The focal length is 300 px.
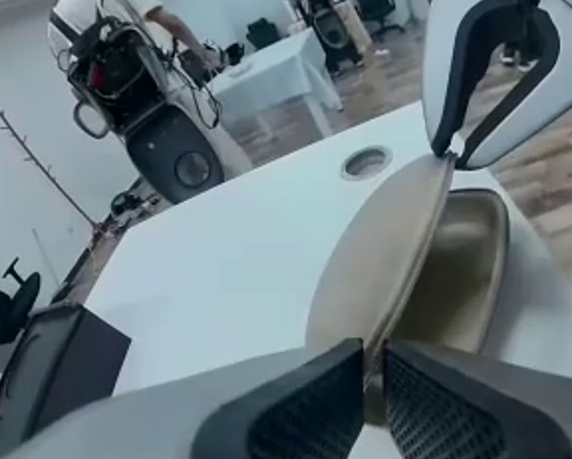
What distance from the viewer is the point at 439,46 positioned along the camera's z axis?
0.399 ft

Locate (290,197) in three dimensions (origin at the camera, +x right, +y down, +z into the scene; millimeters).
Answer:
(5, -39, 372)

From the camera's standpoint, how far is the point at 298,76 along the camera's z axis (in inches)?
50.01

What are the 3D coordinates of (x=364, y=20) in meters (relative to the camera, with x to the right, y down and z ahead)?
(0.974, -2.960, 3.535)

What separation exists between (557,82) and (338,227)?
8.68 inches

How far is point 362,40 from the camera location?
3.408 metres

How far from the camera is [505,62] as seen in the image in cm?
157.0

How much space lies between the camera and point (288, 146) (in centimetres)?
235.1

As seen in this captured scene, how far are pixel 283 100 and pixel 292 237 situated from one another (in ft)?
3.957

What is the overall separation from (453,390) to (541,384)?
0.076ft

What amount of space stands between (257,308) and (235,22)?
497.9 centimetres

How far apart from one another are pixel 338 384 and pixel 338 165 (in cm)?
30.9

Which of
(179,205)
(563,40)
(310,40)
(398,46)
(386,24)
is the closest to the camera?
(563,40)

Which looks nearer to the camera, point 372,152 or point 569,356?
point 569,356

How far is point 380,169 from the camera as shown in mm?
316

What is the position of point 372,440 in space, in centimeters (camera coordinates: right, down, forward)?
(4.2, 12.3, 15.2)

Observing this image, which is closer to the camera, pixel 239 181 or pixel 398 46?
pixel 239 181

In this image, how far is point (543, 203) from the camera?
84.9cm

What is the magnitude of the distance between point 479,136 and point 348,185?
0.663ft

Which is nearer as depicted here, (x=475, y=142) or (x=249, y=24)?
(x=475, y=142)

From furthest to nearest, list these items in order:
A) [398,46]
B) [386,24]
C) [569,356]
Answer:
[386,24]
[398,46]
[569,356]

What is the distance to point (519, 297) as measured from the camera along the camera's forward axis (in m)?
0.150

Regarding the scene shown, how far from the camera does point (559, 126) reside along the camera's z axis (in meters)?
1.004
